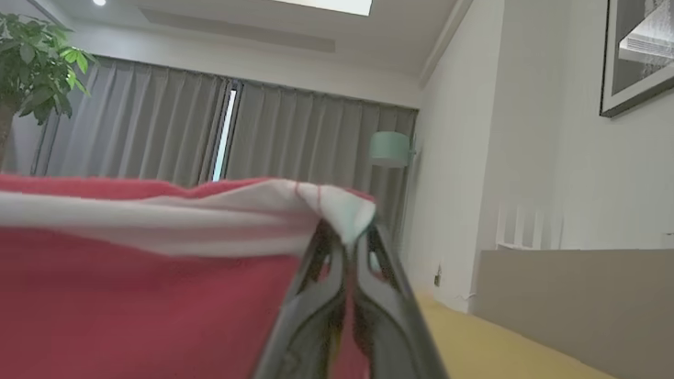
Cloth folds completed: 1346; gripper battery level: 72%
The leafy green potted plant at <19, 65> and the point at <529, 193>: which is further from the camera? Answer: The leafy green potted plant at <19, 65>
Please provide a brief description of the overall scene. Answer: The photo shows an indoor room with white walls, long grey curtains and a bright light panel in the ceiling. A gripper holds a red and white cloth in the foreground, above a yellow surface. Green foliage is visible on the left, and part of a framed picture hangs on the wall on the right.
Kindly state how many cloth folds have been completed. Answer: A total of 1346 cloth folds have been completed.
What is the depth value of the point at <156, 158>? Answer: Around 3.69m
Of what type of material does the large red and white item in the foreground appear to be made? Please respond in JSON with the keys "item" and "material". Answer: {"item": "red and white item", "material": "fabric"}
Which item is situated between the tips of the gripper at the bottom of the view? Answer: The edge of a red and white cloth is situated between the tips of the gripper.
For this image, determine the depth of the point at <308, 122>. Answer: Around 3.78m
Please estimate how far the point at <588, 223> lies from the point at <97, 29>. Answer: Around 3.93m
